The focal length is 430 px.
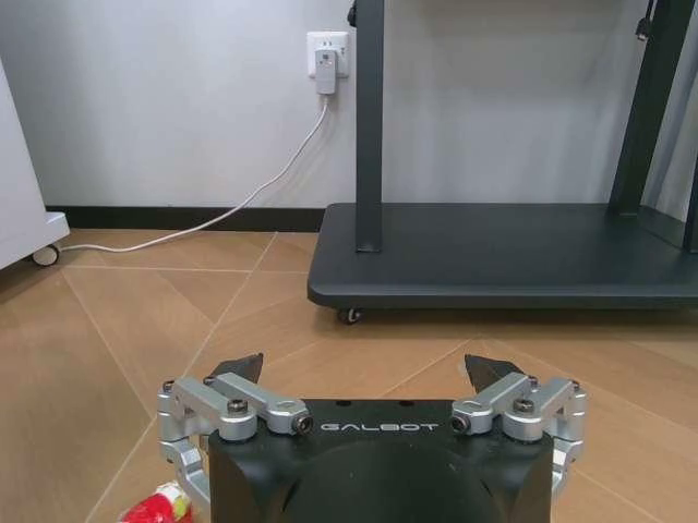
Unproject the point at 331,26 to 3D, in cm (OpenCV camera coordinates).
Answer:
(-2.5, -48.6, 86.8)

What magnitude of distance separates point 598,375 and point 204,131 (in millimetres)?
893

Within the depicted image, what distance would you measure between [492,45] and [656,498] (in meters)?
0.810

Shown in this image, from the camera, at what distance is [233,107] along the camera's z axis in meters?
0.946

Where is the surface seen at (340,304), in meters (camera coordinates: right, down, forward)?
(-0.003, 0.055, 0.580)

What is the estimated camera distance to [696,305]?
1.843 ft

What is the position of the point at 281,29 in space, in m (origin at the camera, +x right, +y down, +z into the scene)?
(-0.127, -0.485, 0.878)

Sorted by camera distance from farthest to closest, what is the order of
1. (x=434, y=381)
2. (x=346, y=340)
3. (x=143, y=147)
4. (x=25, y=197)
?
(x=143, y=147)
(x=25, y=197)
(x=346, y=340)
(x=434, y=381)

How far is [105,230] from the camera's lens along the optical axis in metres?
1.066

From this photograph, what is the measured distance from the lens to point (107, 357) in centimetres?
58.0

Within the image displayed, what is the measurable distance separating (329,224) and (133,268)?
40.7cm

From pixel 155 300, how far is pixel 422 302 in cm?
45.7

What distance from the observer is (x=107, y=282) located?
798 millimetres

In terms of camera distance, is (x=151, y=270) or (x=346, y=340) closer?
(x=346, y=340)

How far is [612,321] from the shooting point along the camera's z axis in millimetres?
647

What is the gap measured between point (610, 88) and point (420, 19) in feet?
1.367

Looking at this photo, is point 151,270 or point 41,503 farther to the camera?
point 151,270

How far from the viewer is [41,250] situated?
2.756 ft

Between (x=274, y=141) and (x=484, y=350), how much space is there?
65.6cm

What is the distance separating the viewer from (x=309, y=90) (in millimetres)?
920

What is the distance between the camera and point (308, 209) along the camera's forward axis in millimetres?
1022

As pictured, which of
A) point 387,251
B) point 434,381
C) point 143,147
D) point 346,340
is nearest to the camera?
point 434,381

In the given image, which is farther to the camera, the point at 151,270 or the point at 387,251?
the point at 151,270
